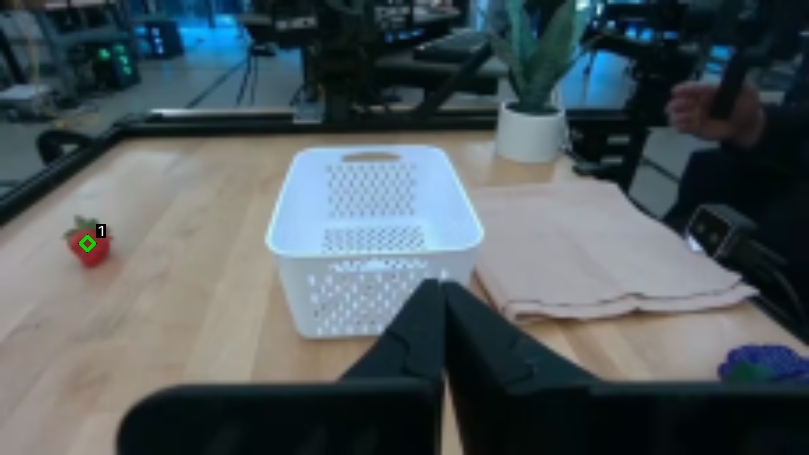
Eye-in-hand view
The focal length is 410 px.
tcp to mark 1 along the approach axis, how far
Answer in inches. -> 9.6 inches
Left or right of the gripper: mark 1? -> left
